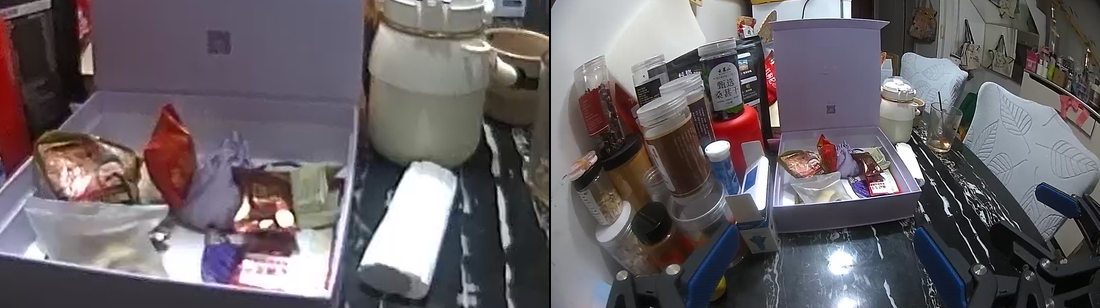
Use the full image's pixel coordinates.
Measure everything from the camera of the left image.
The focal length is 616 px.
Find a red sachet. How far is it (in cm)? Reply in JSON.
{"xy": [171, 155], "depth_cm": 41.2}
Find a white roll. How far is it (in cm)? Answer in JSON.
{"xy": [411, 229], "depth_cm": 38.8}
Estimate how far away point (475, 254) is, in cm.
39.3
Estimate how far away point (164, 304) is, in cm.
30.5
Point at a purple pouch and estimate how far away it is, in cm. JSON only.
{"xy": [216, 185], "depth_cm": 41.9}
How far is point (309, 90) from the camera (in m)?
0.467
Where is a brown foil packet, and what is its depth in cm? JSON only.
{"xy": [81, 170], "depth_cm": 39.5}
